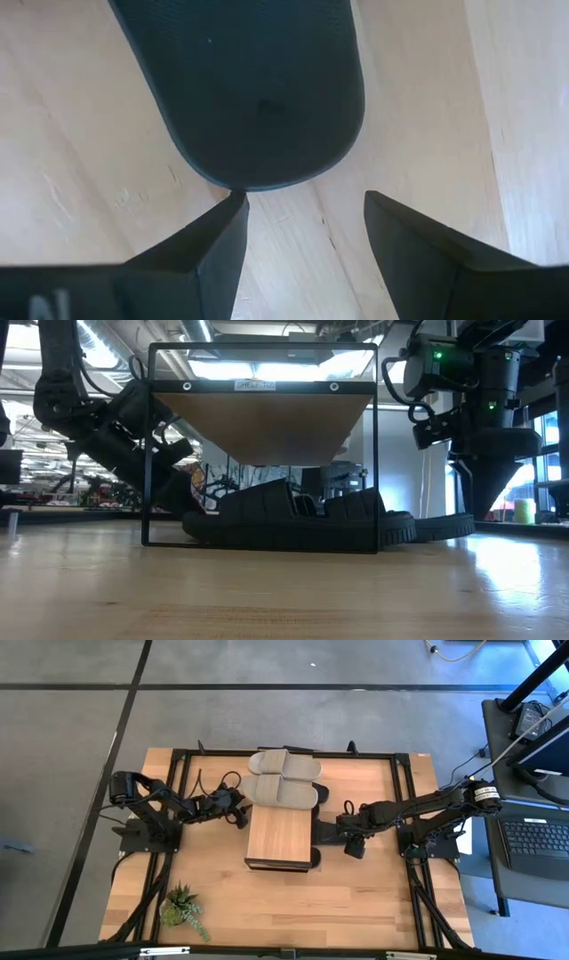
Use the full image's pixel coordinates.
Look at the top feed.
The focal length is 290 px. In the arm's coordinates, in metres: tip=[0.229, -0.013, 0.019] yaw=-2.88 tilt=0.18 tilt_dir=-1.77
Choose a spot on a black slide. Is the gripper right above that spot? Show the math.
Black slide: pixel (244, 85)
Going straight down, the gripper lands at: (301, 184)
Error right in the picture ~ -0.026 m
Error up in the picture ~ 0.046 m
Picture right, in the arm's axes = (cos(yaw), sin(yaw)) = (cos(-2.88), sin(-2.88)) = (-0.966, -0.259)
Picture up, in the arm's axes = (-sin(yaw), cos(yaw)) = (0.259, -0.966)
Move = error right * picture right + error up * picture up = -0.026 * (-0.966, -0.259) + 0.046 * (0.259, -0.966) = (0.037, -0.038) m
Goal = tip + move = (0.229, -0.013) + (0.037, -0.038) = (0.266, -0.051) m
Distance to move = sqrt(0.037**2 + (-0.038)**2) = 0.053 m
Lined up (within 0.02 m)? 0.053 >= 0.02, so no
